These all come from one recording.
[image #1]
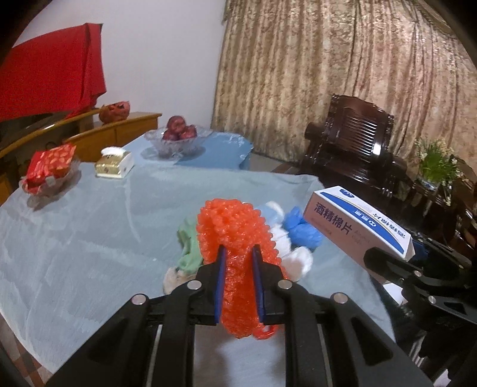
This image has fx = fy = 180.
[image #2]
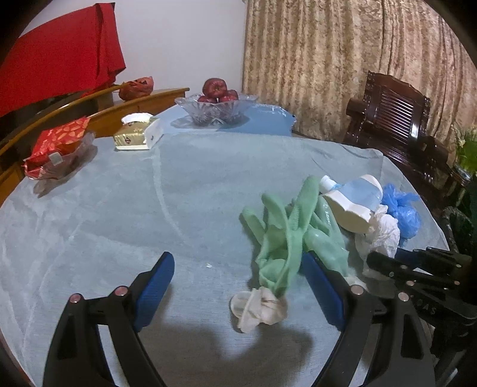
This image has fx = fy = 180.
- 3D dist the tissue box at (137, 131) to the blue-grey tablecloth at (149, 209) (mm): 249
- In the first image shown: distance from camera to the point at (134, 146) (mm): 728
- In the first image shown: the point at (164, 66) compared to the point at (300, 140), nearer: point at (164, 66)
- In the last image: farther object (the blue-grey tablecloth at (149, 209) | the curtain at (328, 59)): curtain
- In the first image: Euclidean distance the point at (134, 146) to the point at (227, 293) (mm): 849
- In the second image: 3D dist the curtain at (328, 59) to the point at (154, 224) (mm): 2177
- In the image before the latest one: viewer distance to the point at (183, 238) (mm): 312
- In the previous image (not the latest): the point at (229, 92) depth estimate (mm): 2118
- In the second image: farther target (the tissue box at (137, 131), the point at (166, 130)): point at (166, 130)
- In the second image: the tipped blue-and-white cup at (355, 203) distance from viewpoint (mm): 192
